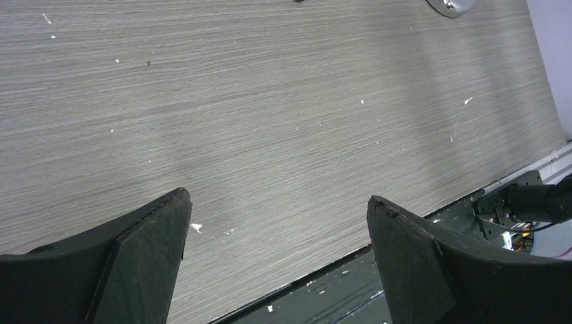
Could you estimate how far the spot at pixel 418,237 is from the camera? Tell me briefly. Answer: About 3.6 inches from the camera.
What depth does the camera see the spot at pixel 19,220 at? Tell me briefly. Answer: Depth: 9.9 inches.
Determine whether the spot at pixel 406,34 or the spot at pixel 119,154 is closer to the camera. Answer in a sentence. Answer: The spot at pixel 119,154 is nearer the lens.
